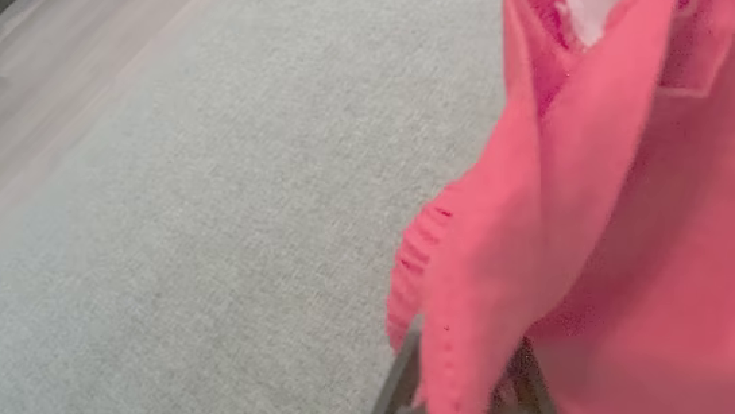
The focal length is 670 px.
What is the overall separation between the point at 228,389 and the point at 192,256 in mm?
75

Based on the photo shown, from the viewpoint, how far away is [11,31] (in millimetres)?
2028

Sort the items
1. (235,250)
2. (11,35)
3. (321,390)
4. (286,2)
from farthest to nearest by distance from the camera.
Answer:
(11,35) → (286,2) → (235,250) → (321,390)

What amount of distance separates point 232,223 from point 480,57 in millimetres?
123

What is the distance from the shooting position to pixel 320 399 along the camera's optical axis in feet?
0.682

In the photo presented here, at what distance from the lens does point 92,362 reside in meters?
0.289

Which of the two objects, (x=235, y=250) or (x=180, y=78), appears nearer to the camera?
(x=235, y=250)

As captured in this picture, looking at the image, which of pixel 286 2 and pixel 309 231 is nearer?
pixel 309 231

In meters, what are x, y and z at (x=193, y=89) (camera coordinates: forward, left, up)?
(0.395, 0.096, 0.065)

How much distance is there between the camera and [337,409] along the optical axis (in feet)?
0.663

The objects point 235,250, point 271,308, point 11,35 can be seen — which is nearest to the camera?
point 271,308

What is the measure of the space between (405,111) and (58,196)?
0.235 m

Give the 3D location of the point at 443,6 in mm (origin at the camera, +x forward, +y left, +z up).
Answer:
(311, -35, 91)

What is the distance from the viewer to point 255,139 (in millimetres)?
319

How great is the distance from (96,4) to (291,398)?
1.821 metres

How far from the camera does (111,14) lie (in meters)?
1.717

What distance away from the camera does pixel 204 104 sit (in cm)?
37.4

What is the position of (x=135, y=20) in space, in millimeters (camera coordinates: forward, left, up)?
(1621, 517, 416)

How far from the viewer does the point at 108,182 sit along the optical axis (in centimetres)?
37.8

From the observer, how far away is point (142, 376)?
0.265 m

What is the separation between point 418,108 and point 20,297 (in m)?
0.233

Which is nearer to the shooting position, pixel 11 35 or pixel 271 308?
pixel 271 308

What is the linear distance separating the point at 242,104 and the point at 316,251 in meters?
0.128
